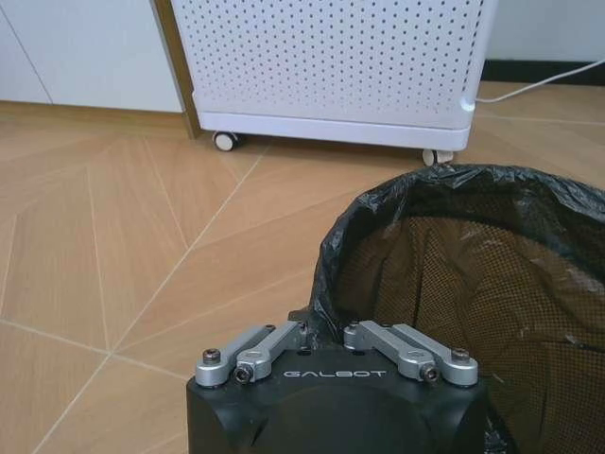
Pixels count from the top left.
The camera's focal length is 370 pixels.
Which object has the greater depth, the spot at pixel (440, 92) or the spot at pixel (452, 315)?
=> The spot at pixel (440, 92).
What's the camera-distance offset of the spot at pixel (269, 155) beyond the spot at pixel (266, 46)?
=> 16.4 centimetres.
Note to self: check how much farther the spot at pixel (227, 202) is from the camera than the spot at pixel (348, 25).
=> 11.0 centimetres.
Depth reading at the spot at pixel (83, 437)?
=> 40.5 centimetres.
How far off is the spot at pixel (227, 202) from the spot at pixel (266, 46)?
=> 29.4 centimetres.
